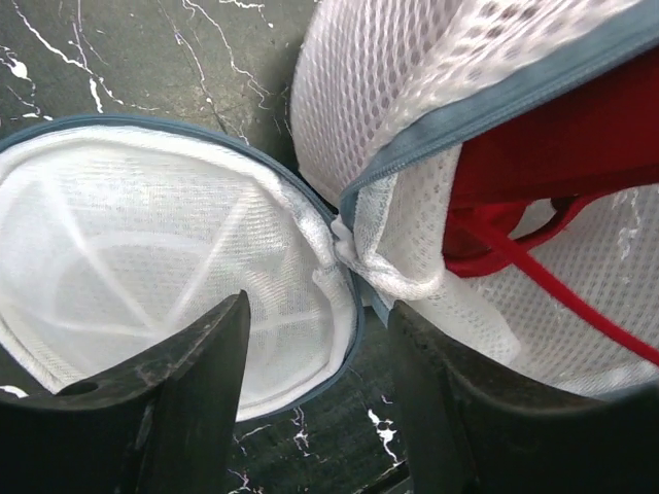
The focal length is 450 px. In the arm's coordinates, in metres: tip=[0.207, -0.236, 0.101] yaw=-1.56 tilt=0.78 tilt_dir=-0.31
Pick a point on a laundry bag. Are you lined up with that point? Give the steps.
Laundry bag: pixel (580, 237)
Spot straight below the gripper: (295, 287)
Gap right in the image ≈ 0.203 m
Gap up in the image ≈ 0.008 m
Image right, in the arm's axes = (cos(yaw), sin(yaw)) = (cos(-1.56), sin(-1.56)) = (0.011, -1.000)
Image up, in the arm's axes = (-sin(yaw), cos(yaw)) = (1.000, 0.011)
Move = gap right · image right + gap up · image up = 0.203 · (0.011, -1.000) + 0.008 · (1.000, 0.011) = (0.010, -0.203) m
Goal = tip + move = (0.207, -0.236) + (0.010, -0.203) = (0.217, -0.439) m
Length of the move = √(0.010² + (-0.203)²) = 0.203 m
Lined up (within 0.02 m)? 0.203 ≥ 0.02, so no
